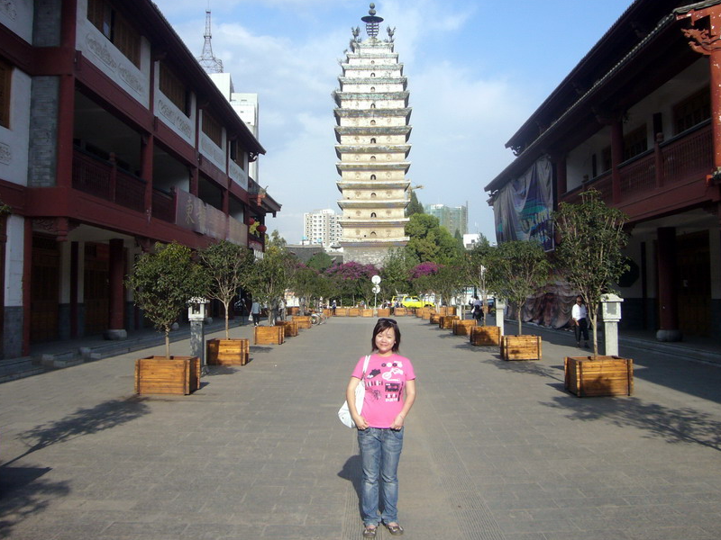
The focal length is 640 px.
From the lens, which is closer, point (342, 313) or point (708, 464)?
point (708, 464)

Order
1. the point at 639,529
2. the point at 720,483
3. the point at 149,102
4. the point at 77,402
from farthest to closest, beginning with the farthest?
the point at 149,102, the point at 77,402, the point at 720,483, the point at 639,529

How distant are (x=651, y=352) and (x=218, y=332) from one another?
655 inches

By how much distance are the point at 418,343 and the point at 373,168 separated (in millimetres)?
40548

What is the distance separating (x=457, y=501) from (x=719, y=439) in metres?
3.64

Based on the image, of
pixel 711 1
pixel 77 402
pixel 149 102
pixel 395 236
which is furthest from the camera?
pixel 395 236

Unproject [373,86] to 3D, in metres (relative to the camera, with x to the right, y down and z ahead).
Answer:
(1.27, -17.57, 61.03)

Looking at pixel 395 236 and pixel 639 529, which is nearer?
pixel 639 529

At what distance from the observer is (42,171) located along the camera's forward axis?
1423cm

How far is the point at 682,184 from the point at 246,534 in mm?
12830

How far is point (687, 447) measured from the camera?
22.3 ft

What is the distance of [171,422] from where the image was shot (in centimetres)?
844

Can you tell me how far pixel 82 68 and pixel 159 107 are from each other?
619cm

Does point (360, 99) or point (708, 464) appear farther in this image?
point (360, 99)

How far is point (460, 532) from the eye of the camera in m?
4.66

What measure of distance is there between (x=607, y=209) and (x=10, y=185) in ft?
38.3

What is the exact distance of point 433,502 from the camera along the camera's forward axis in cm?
534

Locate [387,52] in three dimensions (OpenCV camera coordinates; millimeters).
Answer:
(2614, -21286, 62146)

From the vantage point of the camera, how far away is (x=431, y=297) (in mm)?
57091

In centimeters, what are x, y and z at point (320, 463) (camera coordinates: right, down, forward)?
(-39, 193, 651)

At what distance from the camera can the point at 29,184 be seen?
14184 millimetres

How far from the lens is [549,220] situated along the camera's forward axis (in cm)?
2480

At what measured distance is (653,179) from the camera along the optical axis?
51.6 ft
